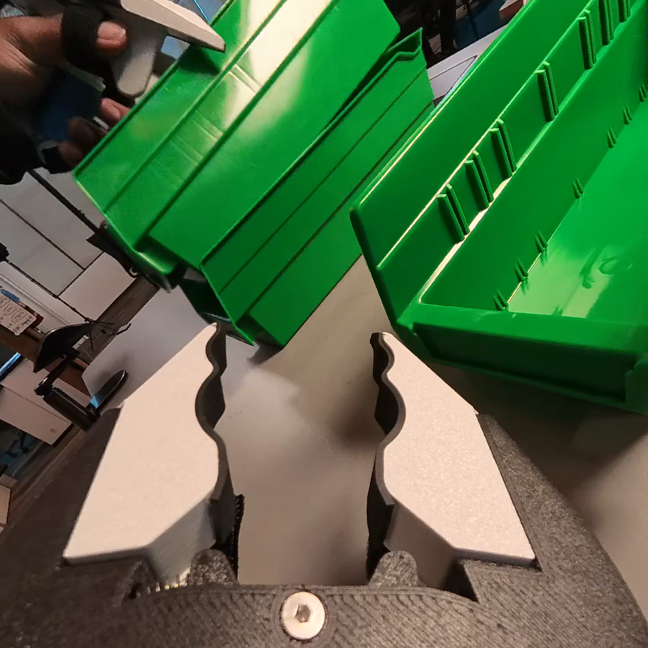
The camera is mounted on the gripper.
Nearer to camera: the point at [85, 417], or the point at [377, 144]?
the point at [377, 144]

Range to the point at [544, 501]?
about 0.071 m

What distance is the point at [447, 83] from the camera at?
about 0.557 m

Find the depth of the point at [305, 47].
about 0.295 m

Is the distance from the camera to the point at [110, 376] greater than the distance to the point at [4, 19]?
yes

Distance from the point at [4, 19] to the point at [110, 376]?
about 0.462 m

